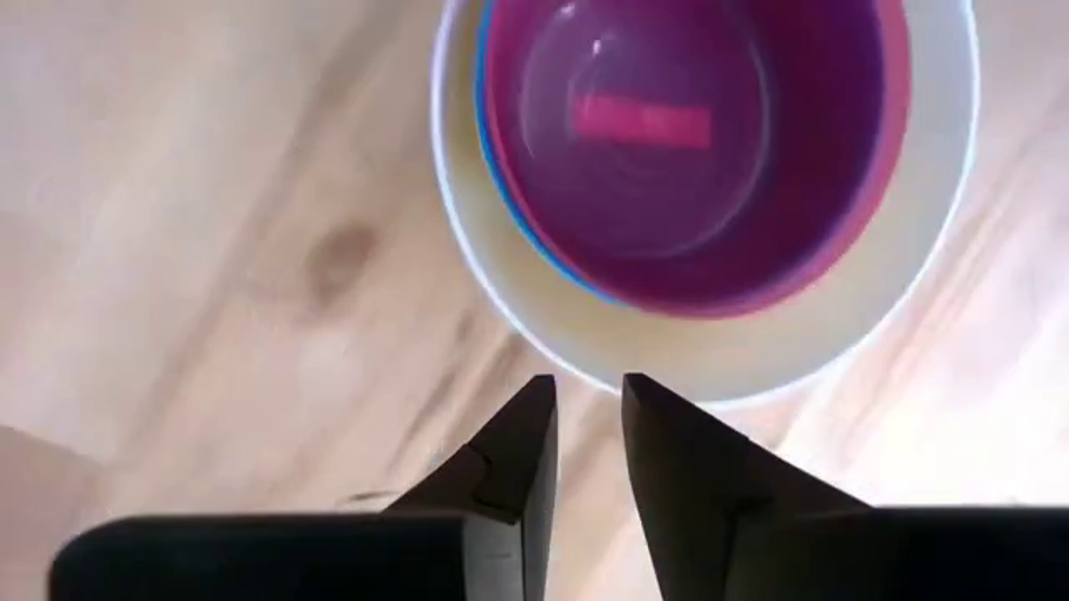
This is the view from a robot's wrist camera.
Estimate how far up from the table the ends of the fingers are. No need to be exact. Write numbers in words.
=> Nine centimetres.
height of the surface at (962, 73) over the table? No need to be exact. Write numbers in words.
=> Six centimetres.
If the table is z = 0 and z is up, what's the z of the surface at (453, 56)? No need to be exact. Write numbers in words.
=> Seven centimetres.
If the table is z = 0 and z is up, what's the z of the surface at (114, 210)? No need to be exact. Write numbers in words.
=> Zero centimetres.
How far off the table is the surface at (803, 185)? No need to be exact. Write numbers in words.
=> Four centimetres.
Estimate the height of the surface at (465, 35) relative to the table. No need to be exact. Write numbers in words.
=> Six centimetres.
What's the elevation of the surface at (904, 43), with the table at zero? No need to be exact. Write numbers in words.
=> Six centimetres.
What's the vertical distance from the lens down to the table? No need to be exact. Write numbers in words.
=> Nineteen centimetres.
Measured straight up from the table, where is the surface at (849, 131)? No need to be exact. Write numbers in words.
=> Five centimetres.
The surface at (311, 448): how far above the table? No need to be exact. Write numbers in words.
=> Zero centimetres.
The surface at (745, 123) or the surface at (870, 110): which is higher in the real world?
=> The surface at (870, 110).
